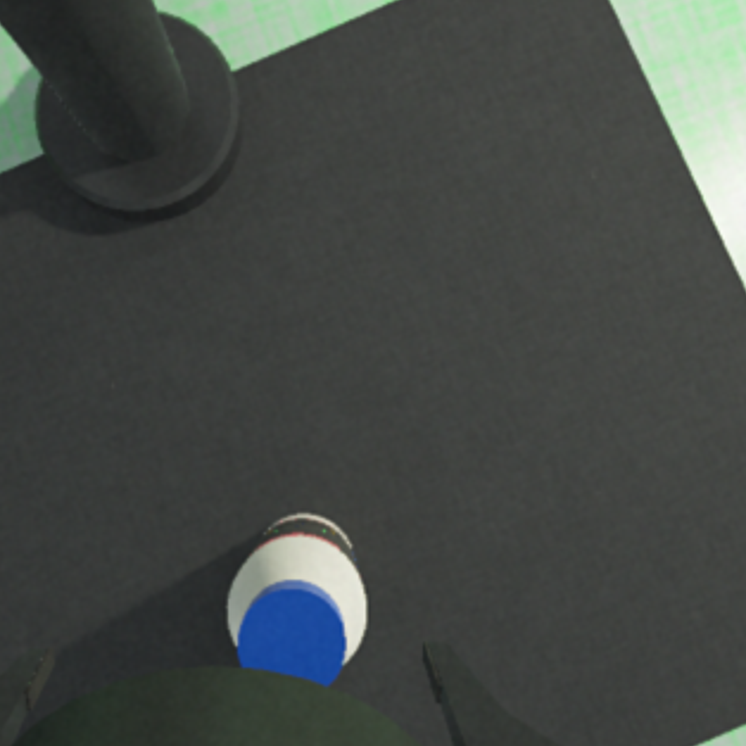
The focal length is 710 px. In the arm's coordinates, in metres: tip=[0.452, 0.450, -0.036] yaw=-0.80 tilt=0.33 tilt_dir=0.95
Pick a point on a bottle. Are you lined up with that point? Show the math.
Bottle: at (295, 607)
Spot straight below the gripper: (249, 627)
Error right in the picture ≈ 0.013 m
Error up in the picture ≈ 0.006 m
Picture right, in the arm's axes = (cos(yaw), sin(yaw)) = (cos(-0.80), sin(-0.80)) = (0.697, -0.717)
Picture up, in the arm's axes = (-sin(yaw), cos(yaw)) = (0.717, 0.697)
Move = error right × picture right + error up × picture up = 0.013 × (0.697, -0.717) + 0.006 × (0.717, 0.697) = (0.013, -0.005) m
Target = tip + move = (0.452, 0.450) + (0.013, -0.005) = (0.465, 0.445) m
Distance to move = √(0.013² + (-0.005)²) = 0.014 m
Lined up (within 0.02 m)? 0.014 < 0.02, so yes
